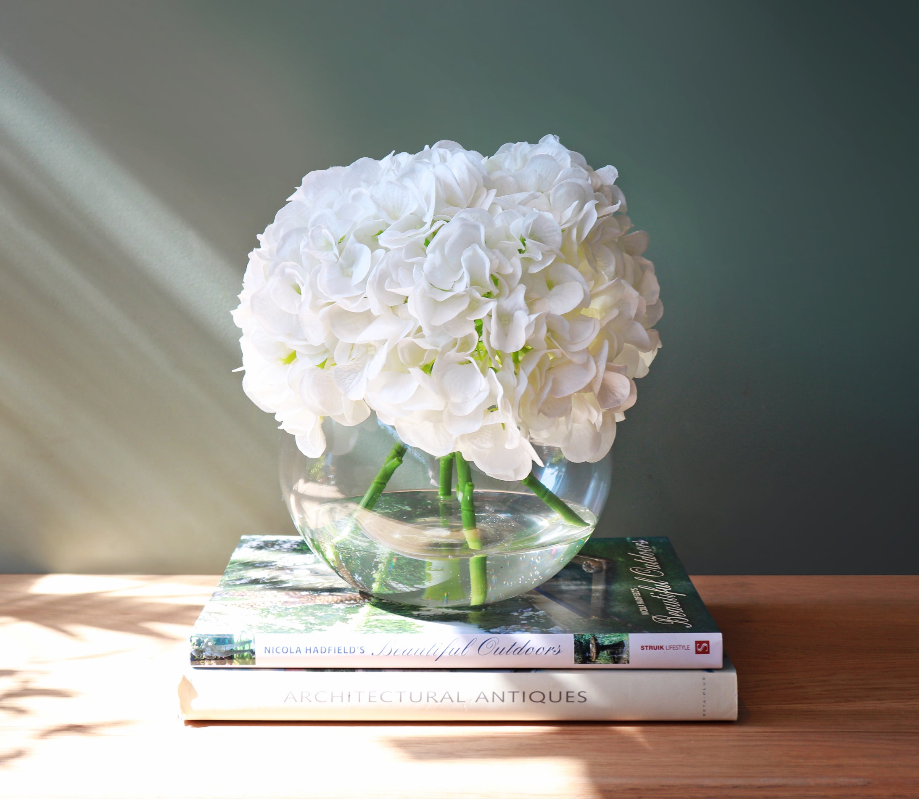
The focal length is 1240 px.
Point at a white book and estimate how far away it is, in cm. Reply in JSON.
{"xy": [458, 695], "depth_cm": 68.3}
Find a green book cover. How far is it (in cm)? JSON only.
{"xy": [496, 634], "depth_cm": 68.7}
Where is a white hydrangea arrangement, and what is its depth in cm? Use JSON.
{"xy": [454, 305], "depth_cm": 61.3}
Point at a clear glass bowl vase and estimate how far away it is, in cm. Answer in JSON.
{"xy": [437, 519], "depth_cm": 70.6}
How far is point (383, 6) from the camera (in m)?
0.86
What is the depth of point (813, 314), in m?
0.90
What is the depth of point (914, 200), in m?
0.89
